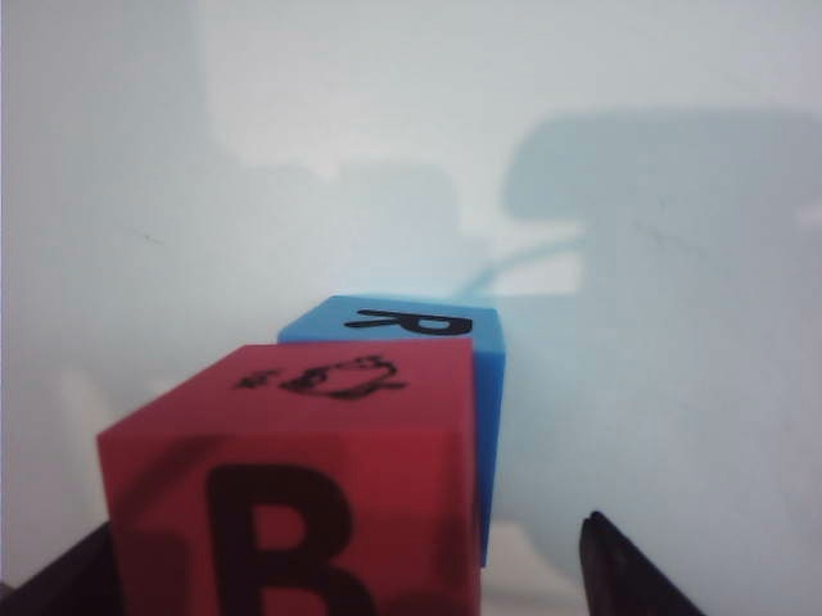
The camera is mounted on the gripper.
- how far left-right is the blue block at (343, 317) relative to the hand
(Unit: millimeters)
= 12 left
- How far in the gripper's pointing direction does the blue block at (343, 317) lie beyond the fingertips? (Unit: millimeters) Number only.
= 63
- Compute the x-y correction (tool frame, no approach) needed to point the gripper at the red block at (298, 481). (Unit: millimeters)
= 7 left / 21 up
